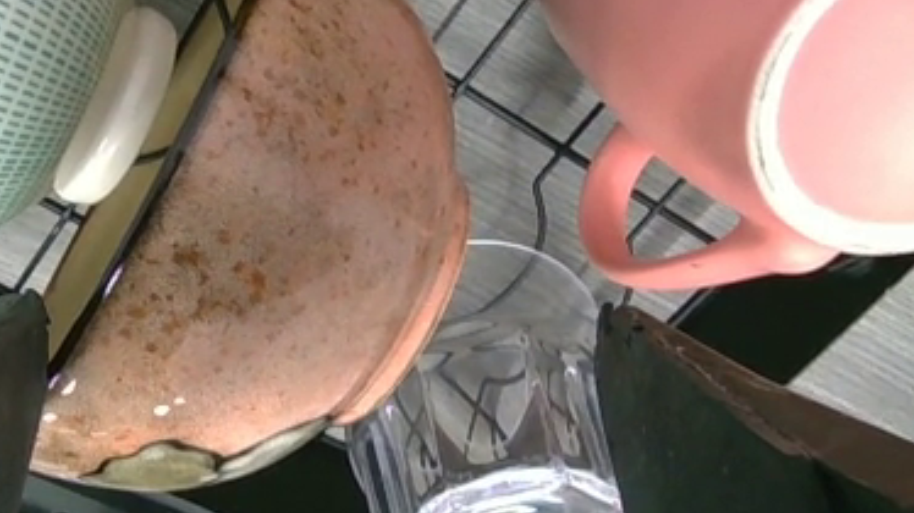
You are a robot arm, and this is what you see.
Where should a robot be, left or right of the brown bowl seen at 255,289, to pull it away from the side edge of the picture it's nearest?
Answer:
right
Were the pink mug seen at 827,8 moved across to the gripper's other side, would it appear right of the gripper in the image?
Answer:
no
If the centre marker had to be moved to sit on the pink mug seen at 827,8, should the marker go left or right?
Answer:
right
